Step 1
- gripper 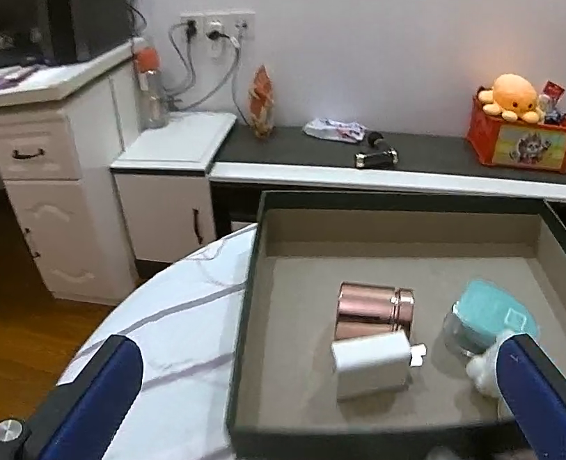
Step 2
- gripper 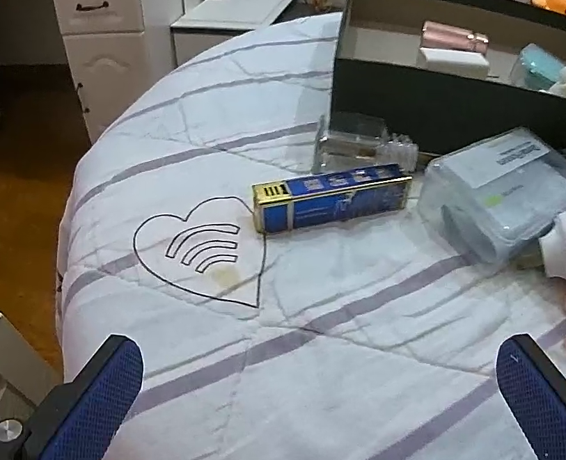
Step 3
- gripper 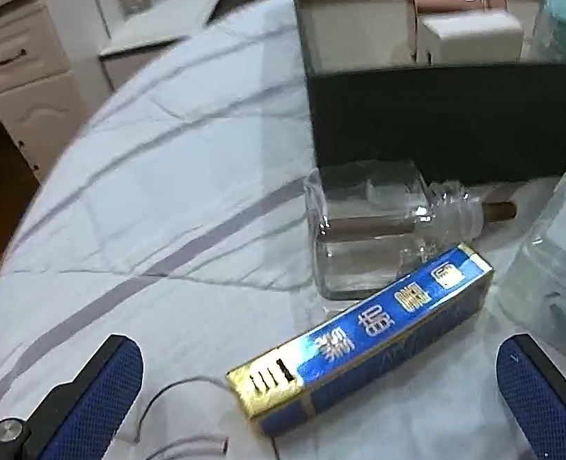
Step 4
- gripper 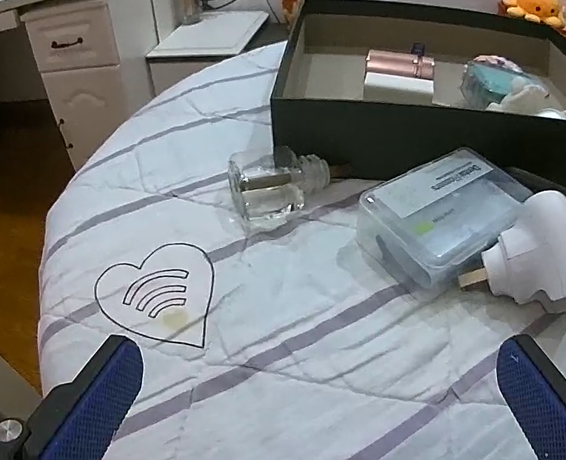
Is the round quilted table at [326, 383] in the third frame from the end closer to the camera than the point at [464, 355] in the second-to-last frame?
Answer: No
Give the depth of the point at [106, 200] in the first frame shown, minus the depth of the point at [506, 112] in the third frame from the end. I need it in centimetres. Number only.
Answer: 94.6
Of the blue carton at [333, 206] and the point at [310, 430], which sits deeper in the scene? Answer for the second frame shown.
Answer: blue carton at [333, 206]
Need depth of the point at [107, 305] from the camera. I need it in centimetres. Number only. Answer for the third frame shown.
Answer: 14.2
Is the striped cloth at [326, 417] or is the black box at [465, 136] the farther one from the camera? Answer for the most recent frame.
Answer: black box
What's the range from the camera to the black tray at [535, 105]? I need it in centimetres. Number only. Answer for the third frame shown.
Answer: 12.6
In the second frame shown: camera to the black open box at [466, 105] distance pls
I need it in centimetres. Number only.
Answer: 22.5
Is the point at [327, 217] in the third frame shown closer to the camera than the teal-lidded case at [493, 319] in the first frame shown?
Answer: Yes
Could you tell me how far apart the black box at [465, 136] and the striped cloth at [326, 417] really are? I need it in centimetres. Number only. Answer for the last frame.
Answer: 17.7
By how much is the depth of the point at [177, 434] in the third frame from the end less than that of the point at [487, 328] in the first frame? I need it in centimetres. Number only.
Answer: 12.9
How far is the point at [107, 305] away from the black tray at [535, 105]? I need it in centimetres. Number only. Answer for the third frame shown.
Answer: 16.7
